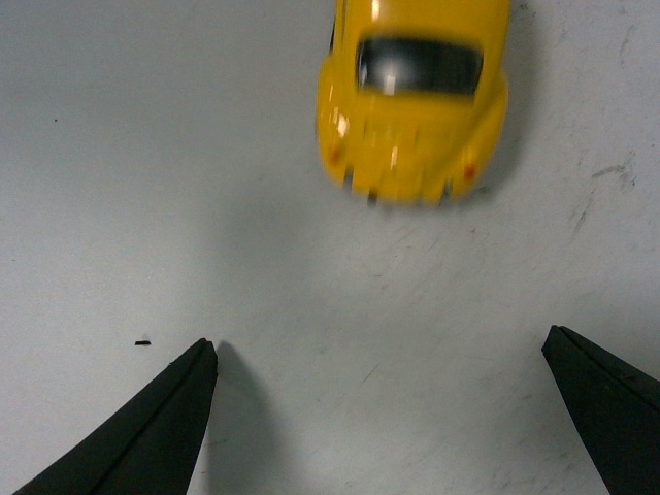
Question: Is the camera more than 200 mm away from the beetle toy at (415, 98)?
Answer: no

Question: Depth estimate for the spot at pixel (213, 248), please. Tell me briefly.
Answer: Estimated at 108 mm.

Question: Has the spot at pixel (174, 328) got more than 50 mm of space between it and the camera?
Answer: yes

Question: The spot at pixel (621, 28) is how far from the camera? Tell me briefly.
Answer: The spot at pixel (621, 28) sits about 118 mm away.

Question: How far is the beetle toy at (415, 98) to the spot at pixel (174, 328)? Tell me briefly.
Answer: About 80 mm, straight-line.

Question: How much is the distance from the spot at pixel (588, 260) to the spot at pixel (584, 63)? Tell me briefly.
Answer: I get 57 mm.

